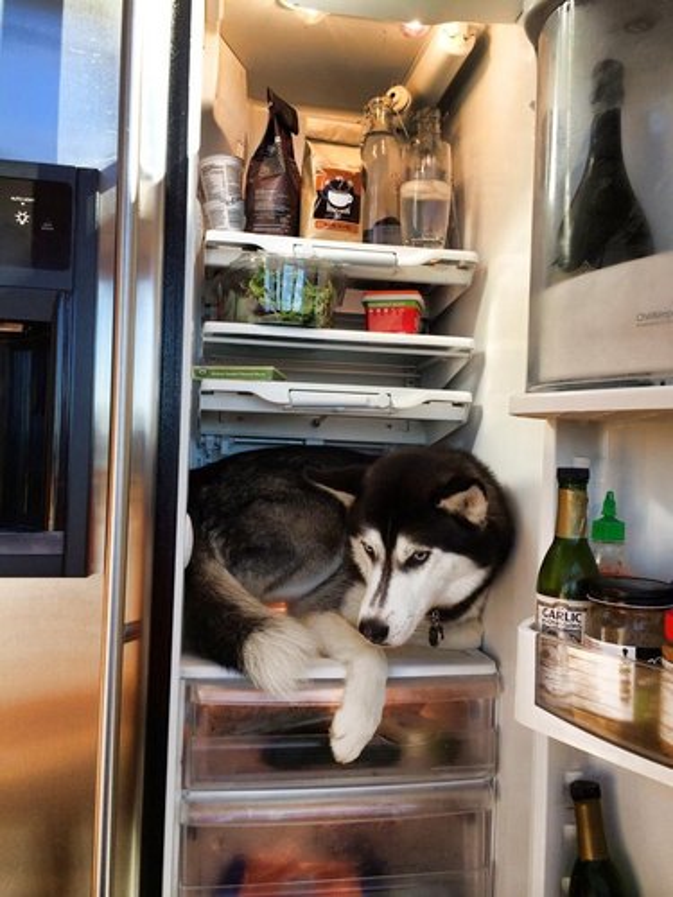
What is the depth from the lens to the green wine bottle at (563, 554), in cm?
72.9
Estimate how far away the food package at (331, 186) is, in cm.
119.5
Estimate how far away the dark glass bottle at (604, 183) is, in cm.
70.4
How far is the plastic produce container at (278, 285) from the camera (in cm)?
108.5
